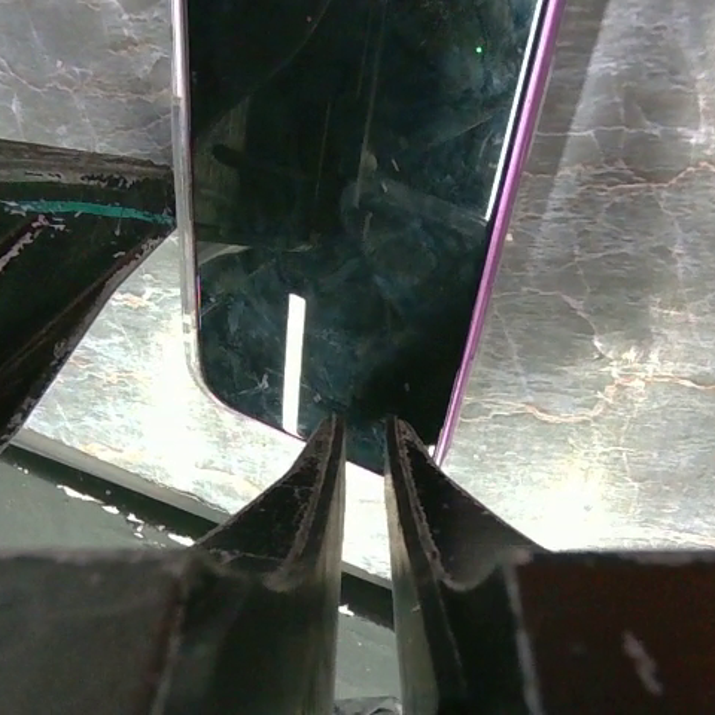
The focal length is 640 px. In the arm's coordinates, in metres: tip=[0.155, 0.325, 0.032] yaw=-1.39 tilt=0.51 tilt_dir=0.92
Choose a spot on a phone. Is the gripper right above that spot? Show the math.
Phone: at (356, 105)
Where the gripper would land: (375, 419)
Gap right in the image ≈ -0.002 m
Gap up in the image ≈ 0.072 m
Image right, in the arm's axes = (cos(yaw), sin(yaw)) = (cos(-1.39), sin(-1.39)) = (0.180, -0.984)
Image up, in the arm's axes = (-sin(yaw), cos(yaw)) = (0.984, 0.180)
Move = gap right × image right + gap up × image up = -0.002 × (0.180, -0.984) + 0.072 × (0.984, 0.180) = (0.070, 0.015) m
Goal = tip + move = (0.155, 0.325) + (0.070, 0.015) = (0.225, 0.340) m
Length of the move = √(0.070² + 0.015²) = 0.072 m
Lined up (within 0.02 m)? 0.072 ≥ 0.02, so no
